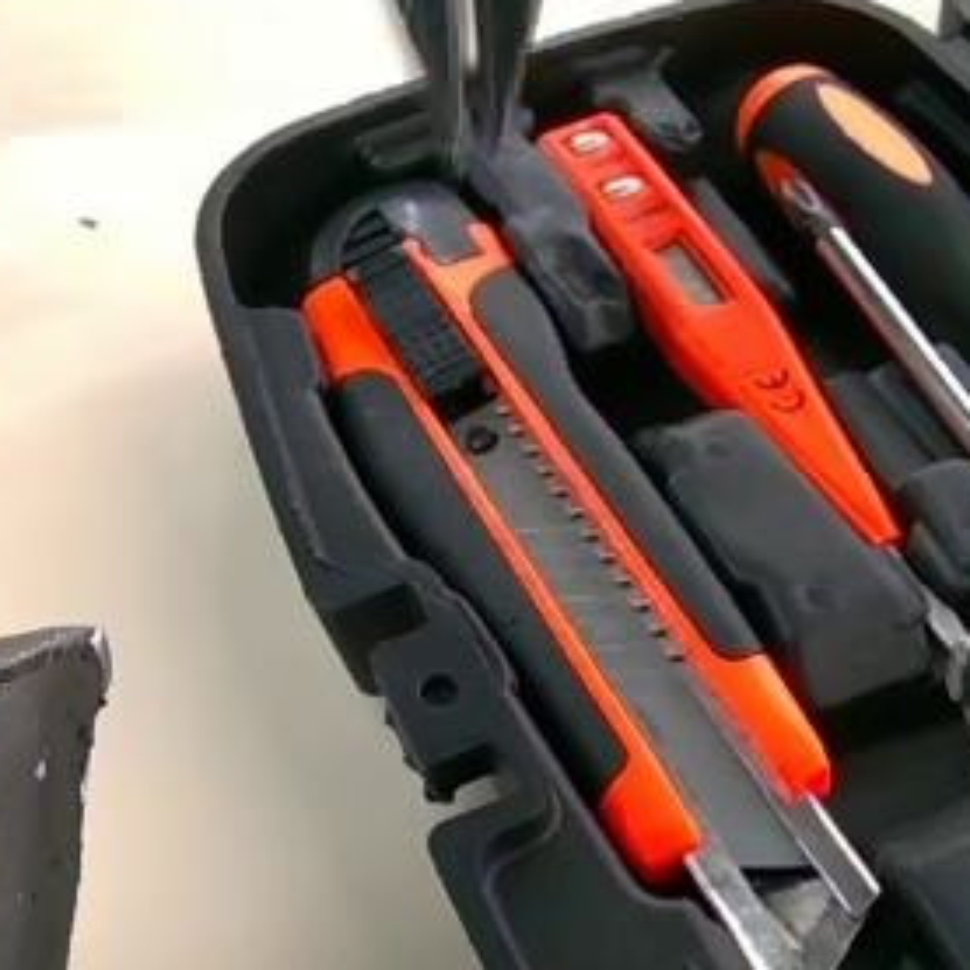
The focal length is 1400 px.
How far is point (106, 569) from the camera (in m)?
0.229
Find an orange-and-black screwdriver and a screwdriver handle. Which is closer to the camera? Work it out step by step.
Orange-and-black screwdriver: pixel (485, 456), depth ≈ 20.5 cm
Screwdriver handle: pixel (814, 131), depth ≈ 23.7 cm
Comparison: 20.5 < 23.7
Closer to the camera: orange-and-black screwdriver
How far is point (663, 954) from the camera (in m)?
0.158
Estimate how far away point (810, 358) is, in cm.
22.5
